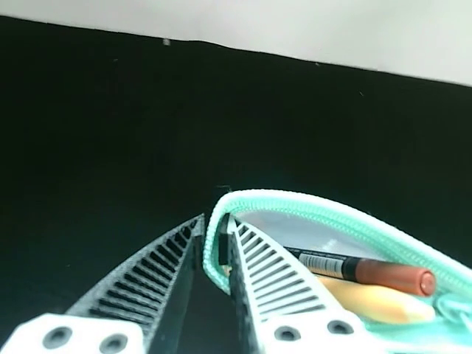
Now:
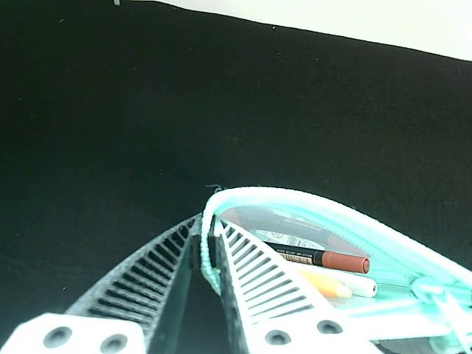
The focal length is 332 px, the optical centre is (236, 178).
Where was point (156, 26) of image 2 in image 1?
[203, 65]
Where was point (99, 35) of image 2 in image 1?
[148, 74]
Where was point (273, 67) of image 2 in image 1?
[319, 104]
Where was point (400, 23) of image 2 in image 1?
[447, 59]
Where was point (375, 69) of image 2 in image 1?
[423, 106]
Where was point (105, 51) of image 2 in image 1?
[154, 89]
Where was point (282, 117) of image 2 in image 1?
[328, 154]
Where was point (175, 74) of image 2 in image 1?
[221, 111]
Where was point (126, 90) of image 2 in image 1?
[173, 127]
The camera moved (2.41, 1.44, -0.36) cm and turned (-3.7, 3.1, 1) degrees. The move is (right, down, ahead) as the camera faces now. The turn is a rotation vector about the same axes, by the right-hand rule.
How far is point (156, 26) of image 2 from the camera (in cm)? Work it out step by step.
Same point in image 1: (203, 65)
Lens distortion: small
Without the rotation = (203, 65) rotated by (3.7, -3.1, -1) degrees = (181, 40)
Disparity in x = 181 - 156 = 25 px
Pixels from centre = 181 - 236 = -55 px
Depth = (focal length * move right - pixels from centre * move ahead) / disparity = (332 * 2.41 - (-55) * (-0.36)) / 25 = (800.12 - 19.8) / 25 = 780.32 / 25 = 31.2 cm
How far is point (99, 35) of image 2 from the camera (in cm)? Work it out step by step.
Same point in image 1: (148, 74)
Lens distortion: small
Without the rotation = (148, 74) rotated by (3.7, -3.1, -1) degrees = (124, 50)
Disparity in x = 124 - 99 = 25 px
Pixels from centre = 124 - 236 = -112 px
Depth = (focal length * move right - pixels from centre * move ahead) / disparity = (332 * 2.41 - (-112) * (-0.36)) / 25 = (800.12 - 40.32) / 25 = 759.8 / 25 = 30.4 cm
